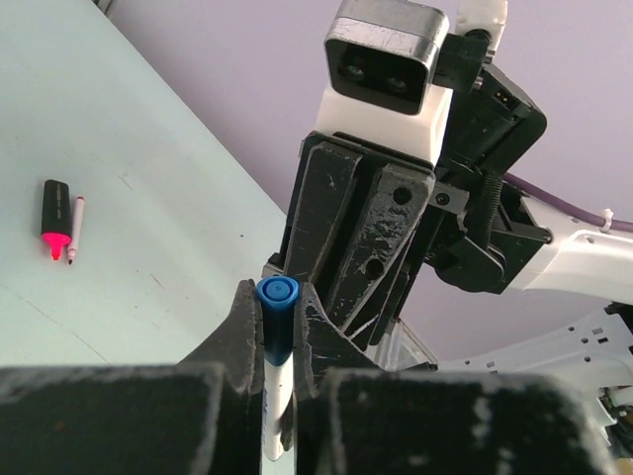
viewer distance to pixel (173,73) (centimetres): 75
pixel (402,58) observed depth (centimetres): 16
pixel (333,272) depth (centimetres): 19
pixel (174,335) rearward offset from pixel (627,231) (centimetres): 13
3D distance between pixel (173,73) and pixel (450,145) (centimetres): 65
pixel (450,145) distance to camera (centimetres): 25
